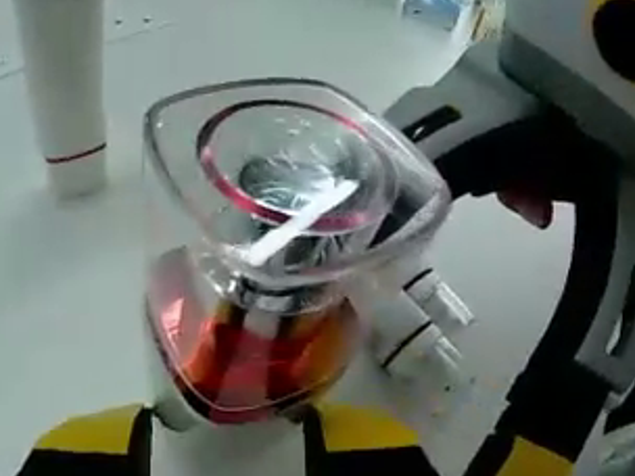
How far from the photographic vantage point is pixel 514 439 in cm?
9.9

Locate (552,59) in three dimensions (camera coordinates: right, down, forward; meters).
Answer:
(0.068, -0.047, 0.104)

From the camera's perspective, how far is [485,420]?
0.224m

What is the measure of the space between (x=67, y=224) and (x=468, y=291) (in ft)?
0.858

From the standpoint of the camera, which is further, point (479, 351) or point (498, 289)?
point (498, 289)

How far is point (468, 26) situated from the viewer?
0.821m

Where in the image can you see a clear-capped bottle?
(268, 282)

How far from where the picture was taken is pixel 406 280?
24.0cm

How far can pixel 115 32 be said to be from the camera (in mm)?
419

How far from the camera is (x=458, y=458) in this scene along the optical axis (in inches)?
8.08

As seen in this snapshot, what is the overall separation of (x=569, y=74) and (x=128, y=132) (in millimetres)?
296

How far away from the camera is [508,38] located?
0.115 meters

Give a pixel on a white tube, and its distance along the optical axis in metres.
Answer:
[63, 34], 0.173 metres

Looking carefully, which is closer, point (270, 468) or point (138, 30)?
point (270, 468)

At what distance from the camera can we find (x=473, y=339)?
261 mm

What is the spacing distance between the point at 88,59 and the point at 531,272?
33.7cm

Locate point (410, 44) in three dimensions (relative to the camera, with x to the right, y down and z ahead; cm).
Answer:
(15.0, -28.1, 60.8)

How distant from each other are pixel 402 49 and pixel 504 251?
1.222ft

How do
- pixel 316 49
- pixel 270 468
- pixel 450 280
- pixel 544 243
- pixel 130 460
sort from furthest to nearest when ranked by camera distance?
pixel 316 49, pixel 544 243, pixel 450 280, pixel 270 468, pixel 130 460
